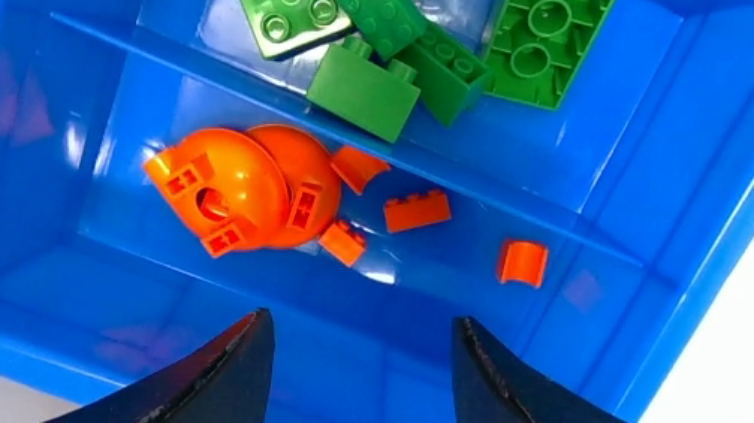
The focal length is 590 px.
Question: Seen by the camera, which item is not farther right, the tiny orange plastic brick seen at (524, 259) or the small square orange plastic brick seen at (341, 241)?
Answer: the small square orange plastic brick

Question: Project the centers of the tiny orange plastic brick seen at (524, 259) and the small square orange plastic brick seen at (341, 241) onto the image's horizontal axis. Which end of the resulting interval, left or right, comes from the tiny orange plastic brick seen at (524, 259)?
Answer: right

